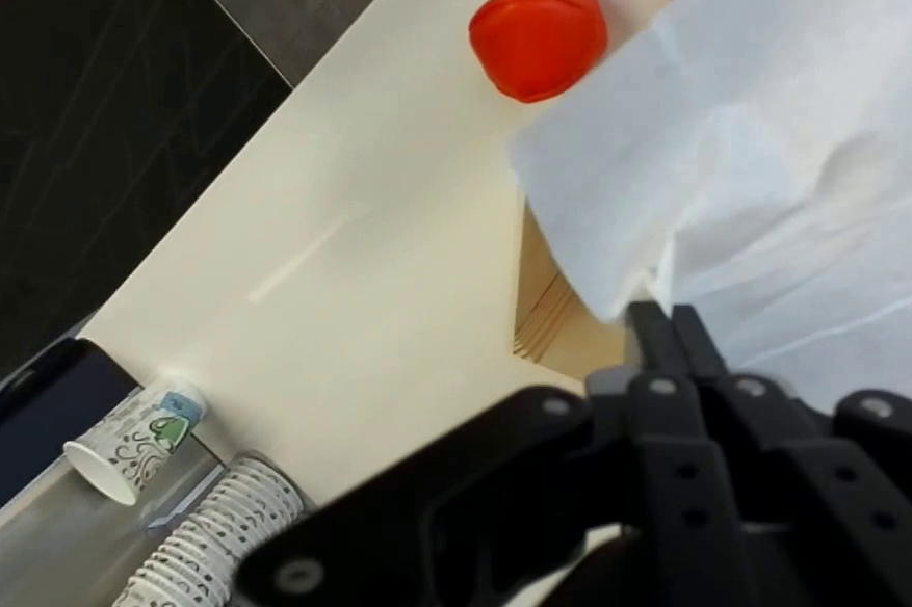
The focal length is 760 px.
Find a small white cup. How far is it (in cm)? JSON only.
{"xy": [120, 454], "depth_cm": 75.4}
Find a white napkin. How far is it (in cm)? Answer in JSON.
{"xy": [850, 163], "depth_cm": 17.7}
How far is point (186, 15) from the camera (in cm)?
184.3
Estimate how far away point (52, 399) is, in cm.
85.5
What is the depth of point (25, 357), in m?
4.025
